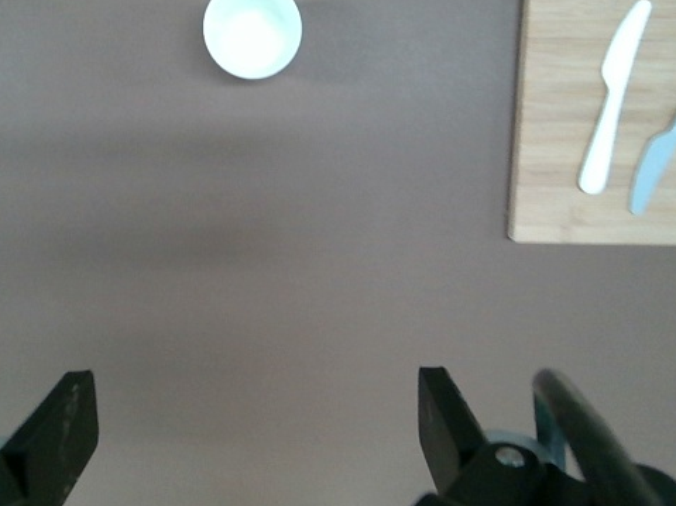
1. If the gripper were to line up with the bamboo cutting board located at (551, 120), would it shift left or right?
right
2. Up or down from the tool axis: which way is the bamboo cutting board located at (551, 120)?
up
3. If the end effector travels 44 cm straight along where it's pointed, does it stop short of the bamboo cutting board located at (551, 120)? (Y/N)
N
